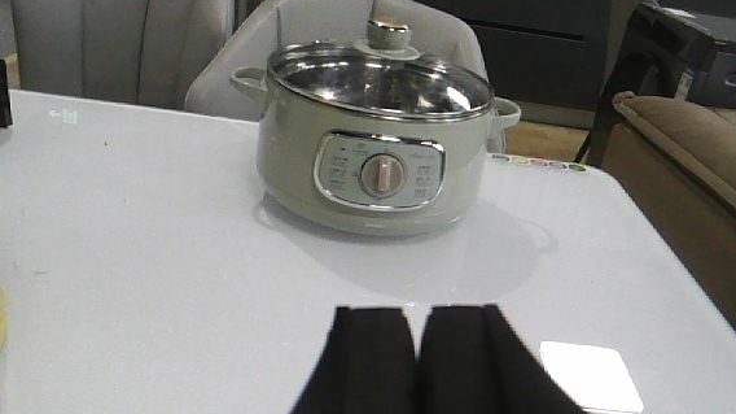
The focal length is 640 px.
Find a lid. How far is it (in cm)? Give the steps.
Position in the image: (421, 86)
Opposite edges: (269, 73), (491, 90)
Apparent size = sqrt((491 - 269)**2 + (90 - 73)**2) = 223 px
True size ~ 23.0 cm
Depth = focal length * true size / apparent size = 640 * 23.0 / 223 = 66.0 cm
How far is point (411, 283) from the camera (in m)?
0.585
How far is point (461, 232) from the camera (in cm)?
68.8
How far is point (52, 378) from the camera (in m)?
0.421
